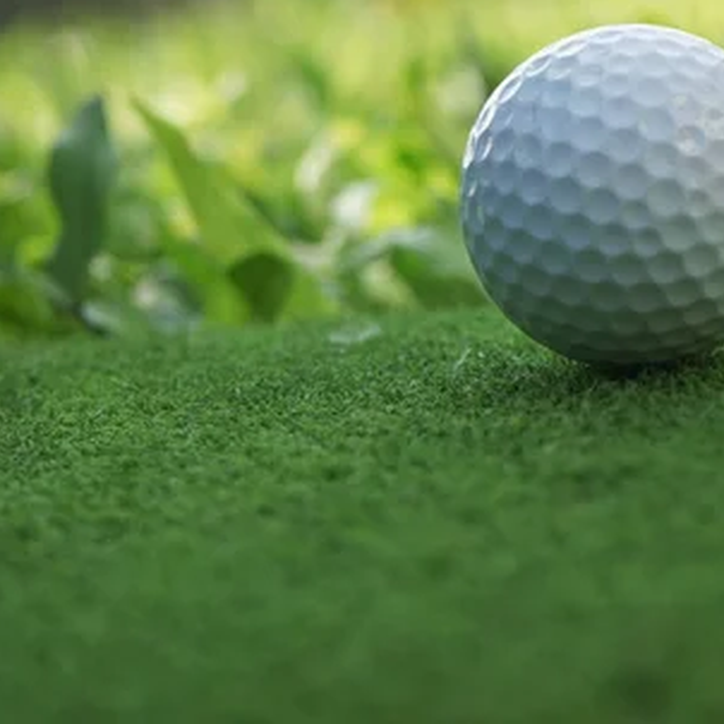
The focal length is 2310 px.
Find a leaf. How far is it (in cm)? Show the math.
Pixel: (80, 195)
Opposite edges: (70, 300), (94, 97)
Size in the image = √((94 − 70)² + (300 − 97)²) = 204 px
True size ≈ 3.3 cm
Distance from the camera = focal length × true size ÷ size in the image = 2310 × 3.3 ÷ 204 = 37.4 cm
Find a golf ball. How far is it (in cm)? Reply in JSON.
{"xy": [631, 195], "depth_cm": 28.5}
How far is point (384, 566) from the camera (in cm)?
23.6
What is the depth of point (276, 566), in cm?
23.9
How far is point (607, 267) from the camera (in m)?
0.285
